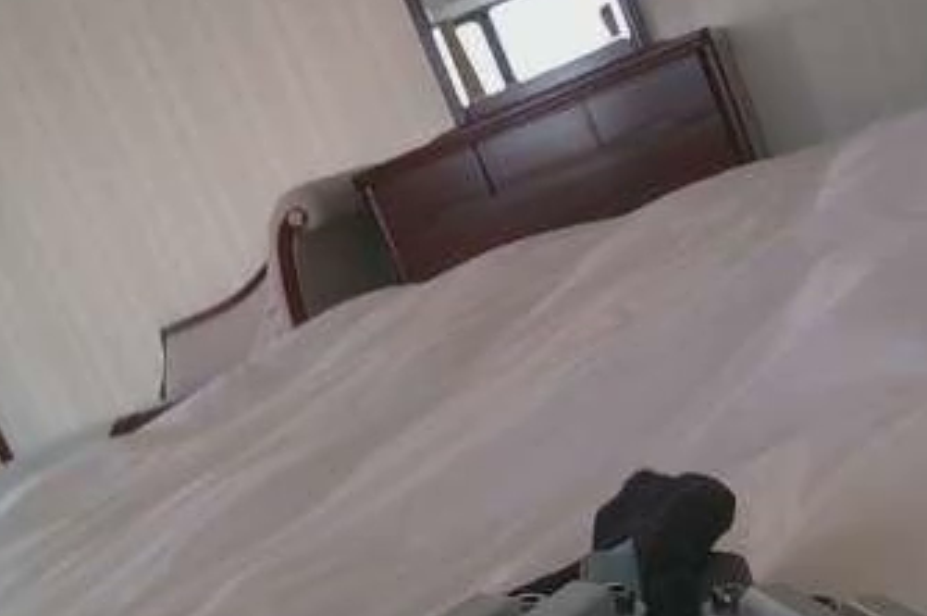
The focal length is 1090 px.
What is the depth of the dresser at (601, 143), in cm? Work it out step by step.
Physical size ~ 116.6 cm
Edges: (383, 234), (739, 87)
Apparent size = sqrt((739 - 383)**2 + (234 - 87)**2) = 385 px
Depth = focal length * physical size / apparent size = 1090 * 116.6 / 385 = 330.1 cm
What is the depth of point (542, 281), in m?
1.16
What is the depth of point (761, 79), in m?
3.49
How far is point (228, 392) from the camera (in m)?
1.33
